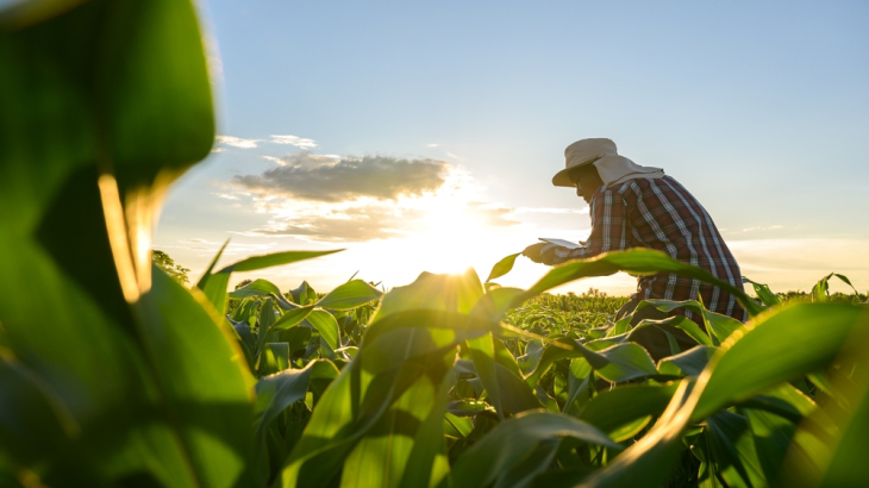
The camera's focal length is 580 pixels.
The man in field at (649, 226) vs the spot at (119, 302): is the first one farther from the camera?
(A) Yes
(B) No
(A)
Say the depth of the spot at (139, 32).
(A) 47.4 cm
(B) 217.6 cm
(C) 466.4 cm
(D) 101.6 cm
(A)
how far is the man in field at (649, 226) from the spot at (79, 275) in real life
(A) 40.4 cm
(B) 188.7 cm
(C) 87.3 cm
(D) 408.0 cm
(B)
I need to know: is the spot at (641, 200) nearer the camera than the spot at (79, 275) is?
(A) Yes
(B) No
(B)
